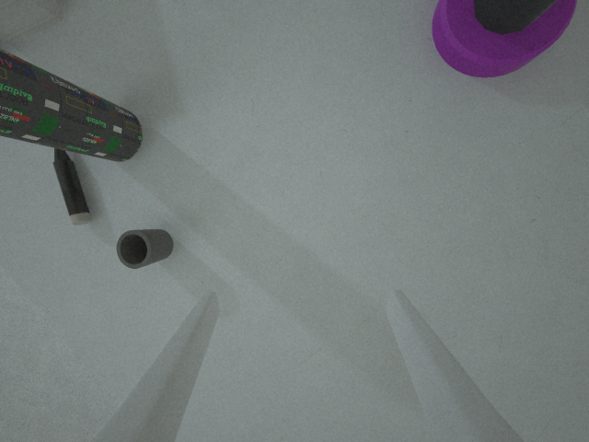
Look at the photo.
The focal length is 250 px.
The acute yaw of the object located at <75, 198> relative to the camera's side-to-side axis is 72 degrees.
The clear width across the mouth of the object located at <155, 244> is 2.7 cm.
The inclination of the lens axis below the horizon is 80 degrees.
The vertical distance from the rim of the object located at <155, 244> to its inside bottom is 3.1 cm.
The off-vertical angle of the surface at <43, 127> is 0 degrees.
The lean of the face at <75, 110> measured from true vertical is 0 degrees.
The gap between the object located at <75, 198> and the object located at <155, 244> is 6.2 cm.
